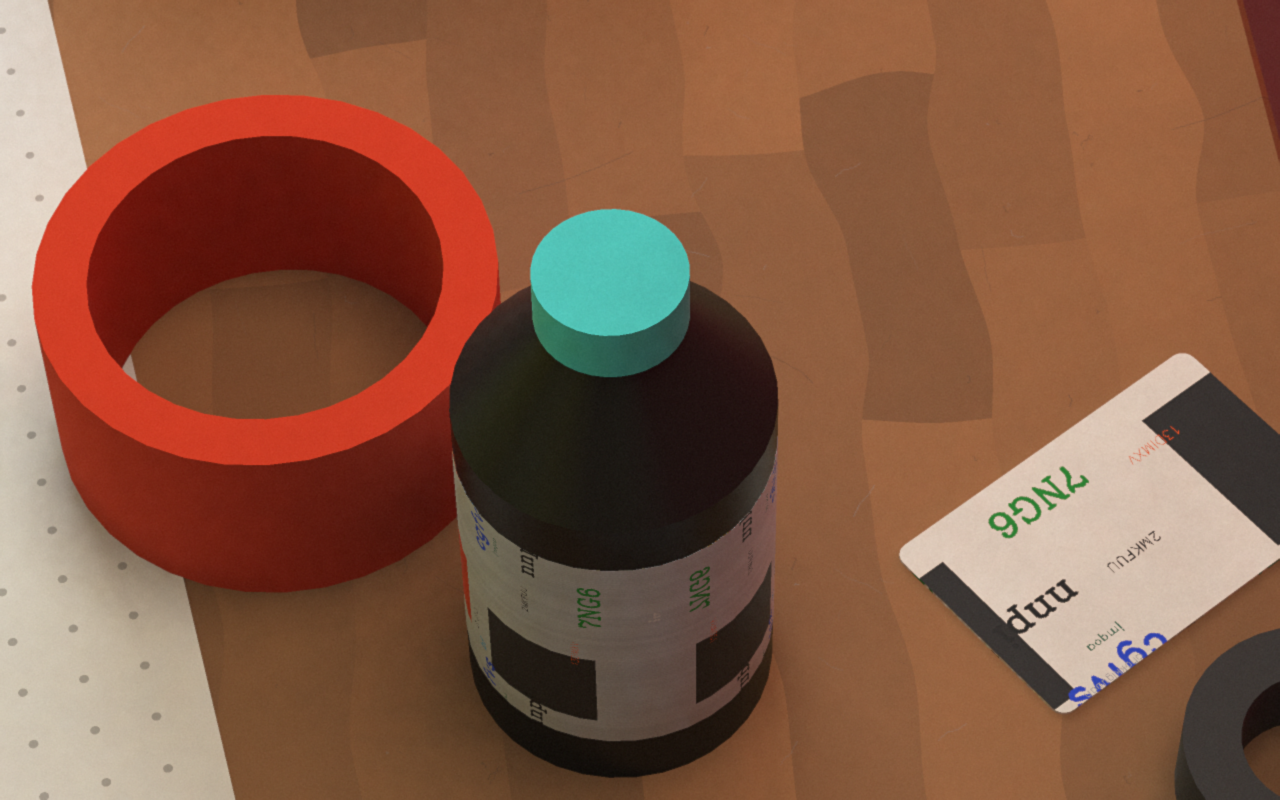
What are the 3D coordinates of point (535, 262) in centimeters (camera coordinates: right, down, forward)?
(-2.0, -2.6, 79.7)

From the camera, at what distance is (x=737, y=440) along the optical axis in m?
0.815

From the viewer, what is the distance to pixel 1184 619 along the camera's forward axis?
2.965 ft

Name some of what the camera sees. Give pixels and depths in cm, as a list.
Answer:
- bottle [616,504]: 80.8 cm

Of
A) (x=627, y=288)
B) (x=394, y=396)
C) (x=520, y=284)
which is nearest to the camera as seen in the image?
(x=627, y=288)

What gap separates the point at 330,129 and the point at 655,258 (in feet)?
0.487

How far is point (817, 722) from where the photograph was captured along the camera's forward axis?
0.891 m

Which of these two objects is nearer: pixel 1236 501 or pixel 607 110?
pixel 1236 501

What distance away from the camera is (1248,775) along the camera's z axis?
0.860 m

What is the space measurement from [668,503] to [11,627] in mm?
173

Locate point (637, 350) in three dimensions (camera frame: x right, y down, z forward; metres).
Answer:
(0.000, -0.009, 0.792)

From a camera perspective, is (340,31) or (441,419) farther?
(340,31)

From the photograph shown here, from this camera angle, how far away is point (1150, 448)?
36.61 inches

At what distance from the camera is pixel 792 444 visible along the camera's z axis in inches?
36.72

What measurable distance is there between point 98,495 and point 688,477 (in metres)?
0.162

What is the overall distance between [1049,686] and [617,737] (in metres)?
0.095

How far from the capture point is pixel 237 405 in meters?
0.941

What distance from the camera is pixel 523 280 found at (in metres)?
0.960
